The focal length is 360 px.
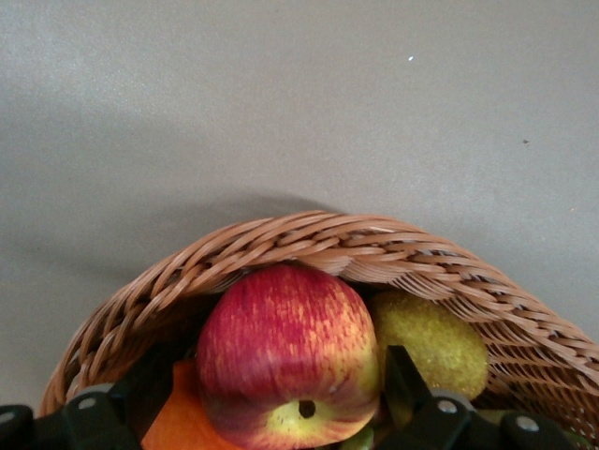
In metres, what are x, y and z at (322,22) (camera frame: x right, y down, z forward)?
(0.010, -0.107, 0.187)

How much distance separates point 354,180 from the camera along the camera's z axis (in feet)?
0.67

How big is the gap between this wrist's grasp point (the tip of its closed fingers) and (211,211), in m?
0.09

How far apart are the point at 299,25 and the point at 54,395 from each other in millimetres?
202

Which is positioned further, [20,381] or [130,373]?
[20,381]

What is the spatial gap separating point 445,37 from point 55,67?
7.96 inches

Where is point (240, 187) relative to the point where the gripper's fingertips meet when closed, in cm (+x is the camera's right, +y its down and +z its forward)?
(-2.4, -8.5, 3.5)

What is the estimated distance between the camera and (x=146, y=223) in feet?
0.65

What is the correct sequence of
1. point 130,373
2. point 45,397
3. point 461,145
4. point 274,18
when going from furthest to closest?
point 461,145 > point 274,18 > point 45,397 > point 130,373

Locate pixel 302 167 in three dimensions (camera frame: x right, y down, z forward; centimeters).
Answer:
(0.0, -3.4, 20.0)

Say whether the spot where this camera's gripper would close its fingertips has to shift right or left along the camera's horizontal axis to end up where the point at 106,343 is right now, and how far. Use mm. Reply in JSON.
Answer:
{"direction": "left", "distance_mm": 66}

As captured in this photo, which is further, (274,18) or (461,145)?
(461,145)

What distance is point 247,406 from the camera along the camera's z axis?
0.398 feet

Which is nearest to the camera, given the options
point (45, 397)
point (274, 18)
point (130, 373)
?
point (130, 373)

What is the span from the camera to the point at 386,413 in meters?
0.16

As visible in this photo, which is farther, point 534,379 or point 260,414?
point 534,379

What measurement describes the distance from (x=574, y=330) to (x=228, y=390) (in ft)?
0.50

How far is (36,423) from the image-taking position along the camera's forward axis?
0.10 metres

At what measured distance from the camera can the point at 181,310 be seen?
0.513 feet

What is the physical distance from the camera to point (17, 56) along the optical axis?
178 millimetres

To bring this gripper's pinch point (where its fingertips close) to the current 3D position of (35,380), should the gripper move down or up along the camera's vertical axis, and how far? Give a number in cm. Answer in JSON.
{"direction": "down", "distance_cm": 2.6}

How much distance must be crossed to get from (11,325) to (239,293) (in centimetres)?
15.8

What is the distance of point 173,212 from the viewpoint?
0.20 m

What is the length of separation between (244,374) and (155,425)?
0.05 m

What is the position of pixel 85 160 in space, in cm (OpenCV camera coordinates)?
(-11.4, -3.6, 19.0)

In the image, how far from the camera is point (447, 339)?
0.523 ft

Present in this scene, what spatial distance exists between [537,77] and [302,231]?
0.17m
